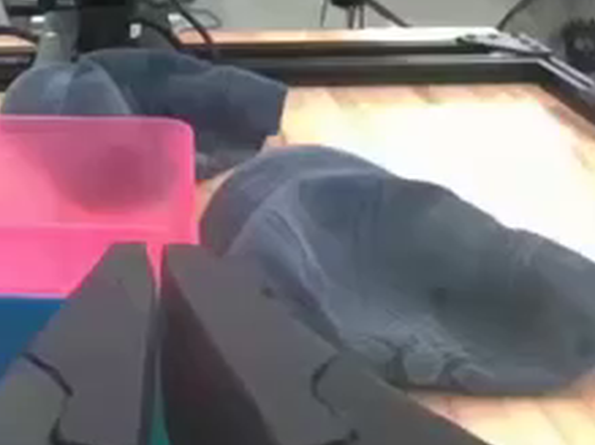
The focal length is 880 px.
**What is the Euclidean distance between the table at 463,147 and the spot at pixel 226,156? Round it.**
17 cm

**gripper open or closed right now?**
The gripper looks closed, with its fingers together or nearly so.

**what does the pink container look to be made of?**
translucent plastic

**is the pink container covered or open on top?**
can't tell from this view

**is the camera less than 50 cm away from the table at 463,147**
no

